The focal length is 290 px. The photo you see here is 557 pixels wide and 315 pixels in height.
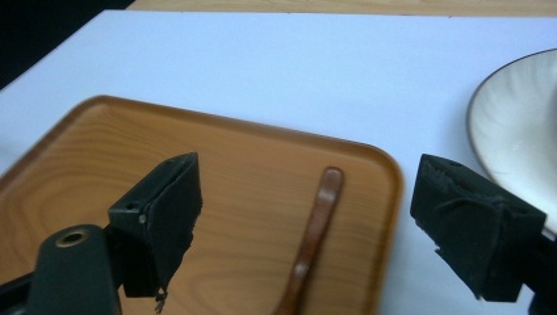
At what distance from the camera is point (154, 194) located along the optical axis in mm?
69

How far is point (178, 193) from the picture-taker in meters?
0.077

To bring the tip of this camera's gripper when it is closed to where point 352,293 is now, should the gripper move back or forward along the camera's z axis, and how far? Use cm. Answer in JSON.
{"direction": "forward", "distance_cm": 6.4}

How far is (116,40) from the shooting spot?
0.469m

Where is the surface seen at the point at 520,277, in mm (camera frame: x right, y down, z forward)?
(56, 28, 66)

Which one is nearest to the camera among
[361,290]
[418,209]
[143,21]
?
[418,209]

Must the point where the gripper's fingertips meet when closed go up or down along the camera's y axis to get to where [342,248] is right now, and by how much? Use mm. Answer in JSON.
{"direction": "down", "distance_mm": 56}

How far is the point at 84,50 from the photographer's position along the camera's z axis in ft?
1.539

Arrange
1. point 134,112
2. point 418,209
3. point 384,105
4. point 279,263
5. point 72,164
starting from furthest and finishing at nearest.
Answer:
1. point 134,112
2. point 72,164
3. point 384,105
4. point 279,263
5. point 418,209

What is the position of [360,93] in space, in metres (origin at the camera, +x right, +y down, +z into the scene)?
(0.081, -0.062, 0.279)

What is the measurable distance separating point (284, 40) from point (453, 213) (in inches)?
13.11

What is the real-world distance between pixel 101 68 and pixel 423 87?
0.432 metres

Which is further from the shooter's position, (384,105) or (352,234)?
(384,105)

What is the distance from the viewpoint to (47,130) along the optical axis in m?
0.355

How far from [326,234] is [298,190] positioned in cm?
4.2

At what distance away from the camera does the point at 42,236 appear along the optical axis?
253 millimetres

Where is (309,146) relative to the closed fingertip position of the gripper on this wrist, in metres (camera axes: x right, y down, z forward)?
(0.018, -0.016, 0.137)

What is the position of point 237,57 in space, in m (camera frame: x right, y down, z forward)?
(-0.052, -0.127, 0.362)

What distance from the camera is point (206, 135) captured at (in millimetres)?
286

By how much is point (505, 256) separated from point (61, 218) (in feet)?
1.051

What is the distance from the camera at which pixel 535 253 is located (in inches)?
2.46

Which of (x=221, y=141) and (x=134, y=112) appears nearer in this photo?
(x=221, y=141)

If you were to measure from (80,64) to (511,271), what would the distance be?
0.550 meters

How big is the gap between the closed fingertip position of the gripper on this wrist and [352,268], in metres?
0.106

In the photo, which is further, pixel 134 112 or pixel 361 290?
pixel 134 112

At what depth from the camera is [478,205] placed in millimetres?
68

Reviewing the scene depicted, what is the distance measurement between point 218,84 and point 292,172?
160mm
